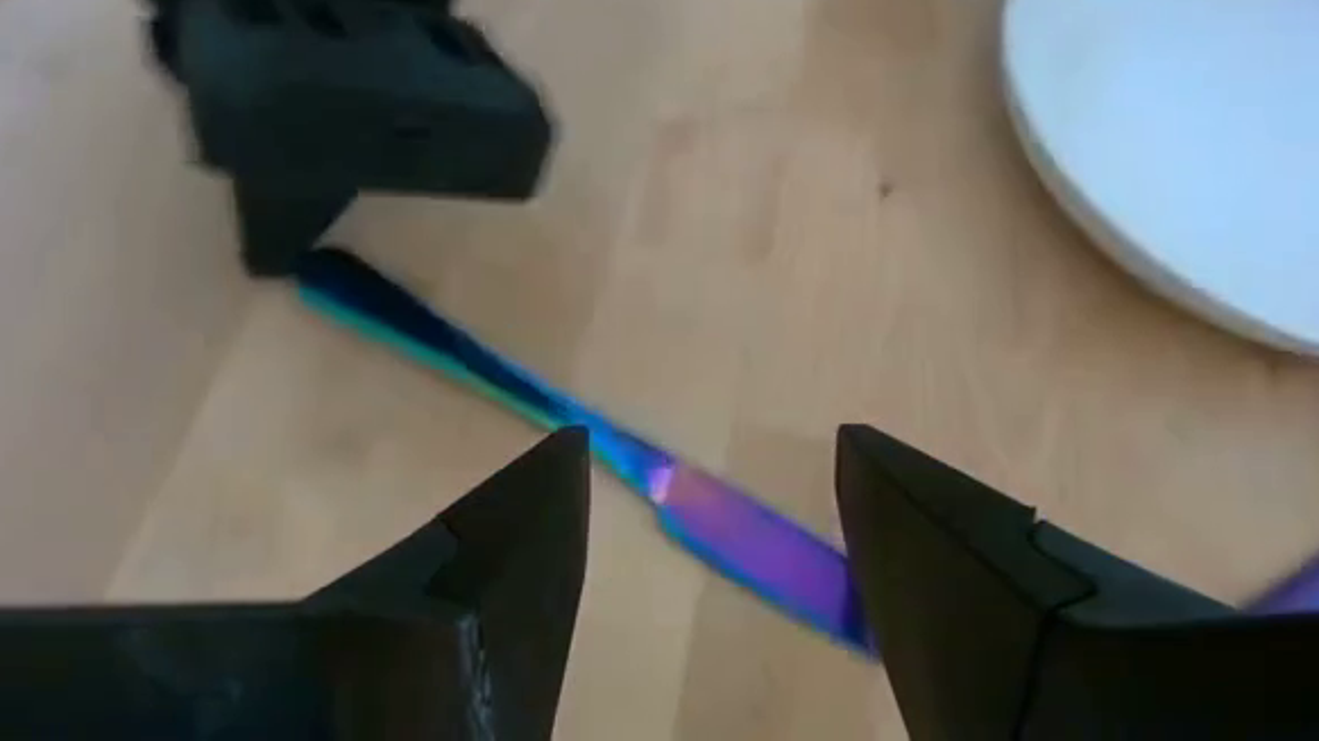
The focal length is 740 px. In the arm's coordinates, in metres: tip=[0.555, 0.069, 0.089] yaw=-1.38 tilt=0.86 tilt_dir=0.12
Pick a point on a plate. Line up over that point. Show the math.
Plate: pixel (1193, 130)
Where the gripper would land: (668, 580)
Error right in the picture ~ 0.186 m
Error up in the picture ~ 0.153 m
Picture right, in the arm's axes = (cos(yaw), sin(yaw)) = (cos(-1.38), sin(-1.38)) = (0.190, -0.982)
Picture up, in the arm's axes = (-sin(yaw), cos(yaw)) = (0.982, 0.190)
Move = error right * picture right + error up * picture up = 0.186 * (0.190, -0.982) + 0.153 * (0.982, 0.190) = (0.186, -0.154) m
Goal = tip + move = (0.555, 0.069) + (0.186, -0.154) = (0.741, -0.085) m
Distance to move = sqrt(0.186**2 + (-0.154)**2) = 0.241 m
Lined up before the move (within 0.02 m)? 0.241 >= 0.02, so no
